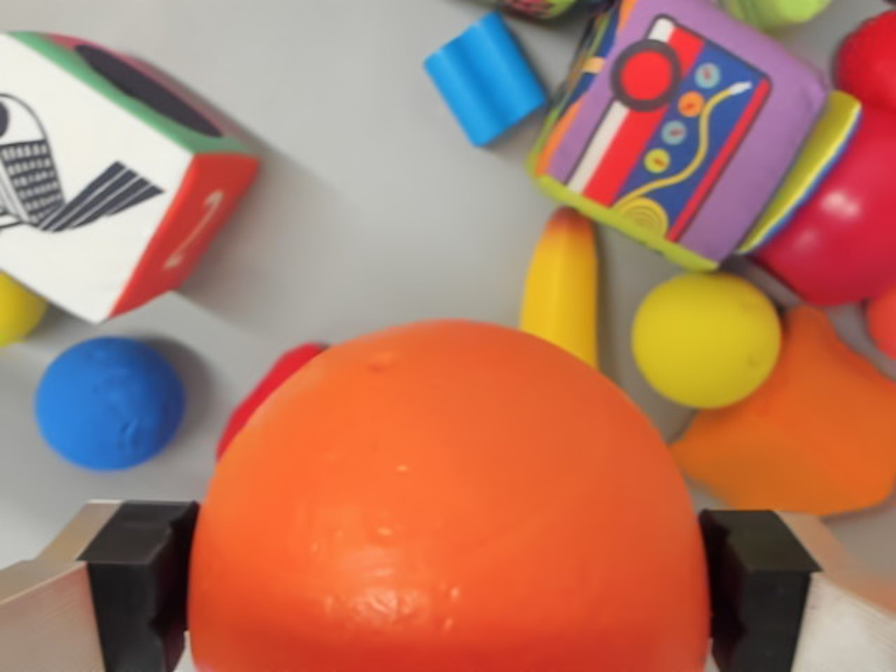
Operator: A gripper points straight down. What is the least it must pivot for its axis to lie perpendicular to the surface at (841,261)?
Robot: 24 deg
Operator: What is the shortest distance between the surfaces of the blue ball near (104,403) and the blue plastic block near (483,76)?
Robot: 6.7 in
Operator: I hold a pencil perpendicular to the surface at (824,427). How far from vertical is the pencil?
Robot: 25 deg
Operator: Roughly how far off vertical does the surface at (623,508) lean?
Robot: 33 deg
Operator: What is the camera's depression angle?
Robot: 74 deg
